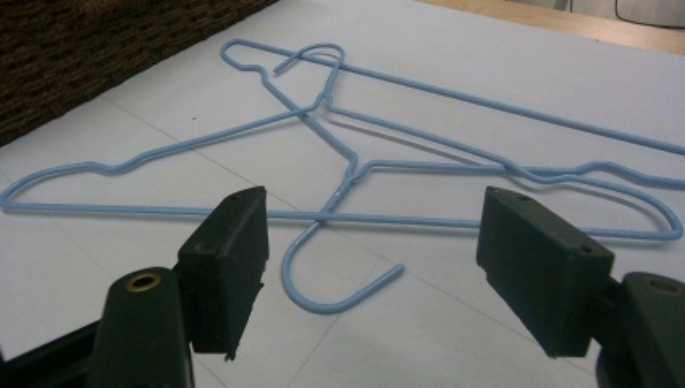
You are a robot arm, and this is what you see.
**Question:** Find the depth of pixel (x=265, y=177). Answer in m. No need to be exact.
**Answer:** 0.23 m

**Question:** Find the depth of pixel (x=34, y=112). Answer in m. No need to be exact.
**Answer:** 0.27 m

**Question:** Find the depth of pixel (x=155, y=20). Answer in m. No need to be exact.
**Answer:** 0.32 m

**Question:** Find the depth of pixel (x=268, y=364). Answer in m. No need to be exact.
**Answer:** 0.16 m

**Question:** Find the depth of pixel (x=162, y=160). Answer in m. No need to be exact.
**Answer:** 0.25 m

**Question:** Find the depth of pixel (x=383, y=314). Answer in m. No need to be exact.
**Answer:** 0.17 m

